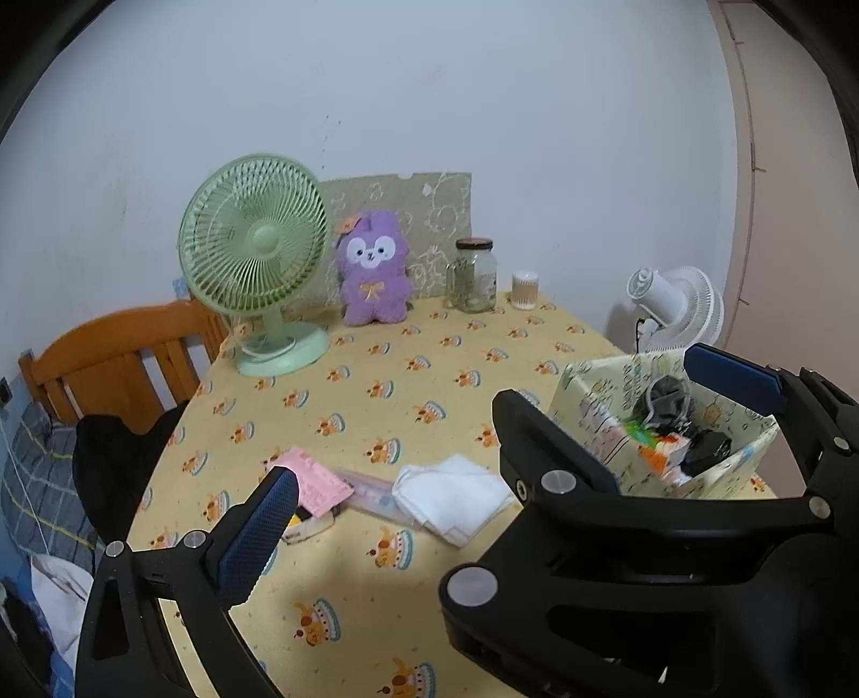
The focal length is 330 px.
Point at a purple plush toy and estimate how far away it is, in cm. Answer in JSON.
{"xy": [377, 286], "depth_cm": 57.4}
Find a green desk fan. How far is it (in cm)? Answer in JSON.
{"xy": [255, 226], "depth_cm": 32.5}
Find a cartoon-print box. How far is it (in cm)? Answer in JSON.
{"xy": [595, 398], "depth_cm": 22.9}
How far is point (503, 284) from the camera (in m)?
0.74
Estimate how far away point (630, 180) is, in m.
0.66
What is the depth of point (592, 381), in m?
0.28
